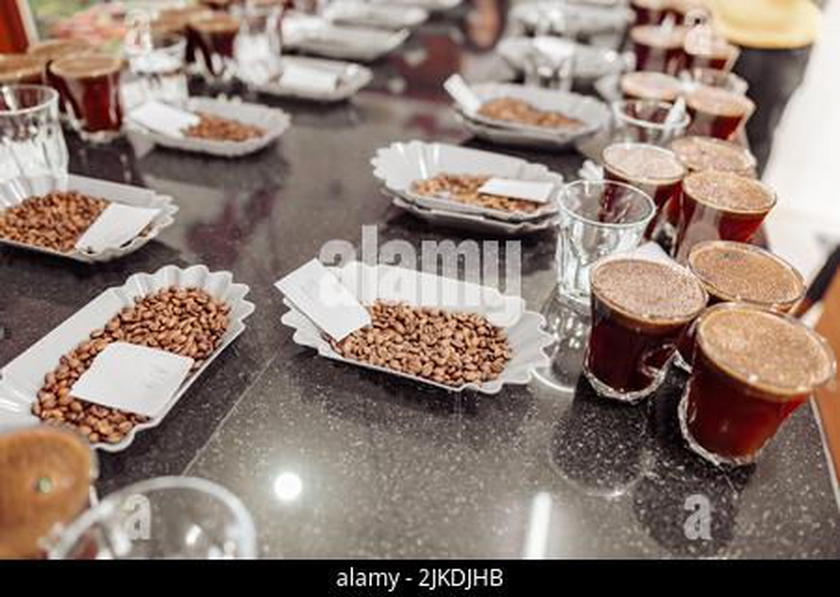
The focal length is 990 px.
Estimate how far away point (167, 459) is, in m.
0.599
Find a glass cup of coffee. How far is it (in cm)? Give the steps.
Position in the image: (749, 379)
Opposite edges: (699, 454), (792, 318)
Apparent size = √((792 - 699)² + (454 - 318)²) = 165 px
Actual size ≈ 9.8 cm
Depth = focal length × actual size / apparent size = 990 × 9.8 / 165 = 58.8 cm
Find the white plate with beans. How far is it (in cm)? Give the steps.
Position in the image: (434, 331)
Opposite edges: (286, 305), (547, 346)
Apparent size = √((547 - 286)² + (346 - 305)²) = 264 px
Actual size ≈ 17.9 cm
Depth = focal length × actual size / apparent size = 990 × 17.9 / 264 = 67.1 cm
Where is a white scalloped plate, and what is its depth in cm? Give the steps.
Position in the image: (445, 299)
Opposite edges: (284, 301), (553, 340)
Apparent size = √((553 - 284)² + (340 - 301)²) = 272 px
Actual size ≈ 18.9 cm
Depth = focal length × actual size / apparent size = 990 × 18.9 / 272 = 68.8 cm
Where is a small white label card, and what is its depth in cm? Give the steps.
Position in the image: (133, 377)
Opposite edges: (73, 385), (189, 372)
Apparent size = √((189 - 73)² + (385 - 372)²) = 117 px
Actual size ≈ 7.3 cm
Depth = focal length × actual size / apparent size = 990 × 7.3 / 117 = 61.8 cm
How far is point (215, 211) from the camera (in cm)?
85.8
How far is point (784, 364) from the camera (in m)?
0.582
